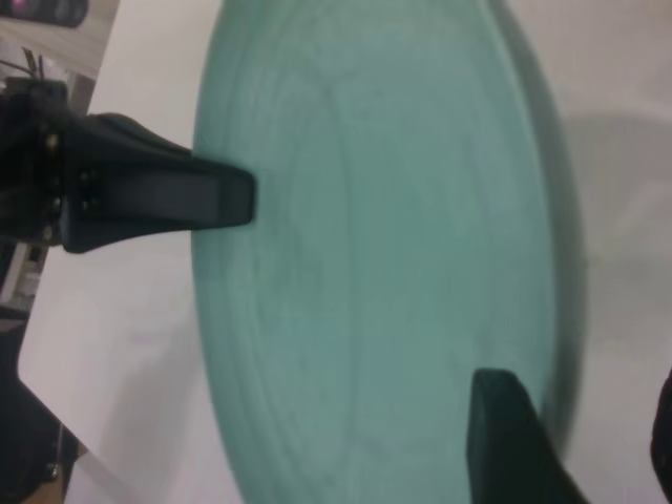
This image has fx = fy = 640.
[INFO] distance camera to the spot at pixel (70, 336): 0.651 m
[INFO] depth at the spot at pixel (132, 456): 0.530 m
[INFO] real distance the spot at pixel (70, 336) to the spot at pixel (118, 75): 0.280 m
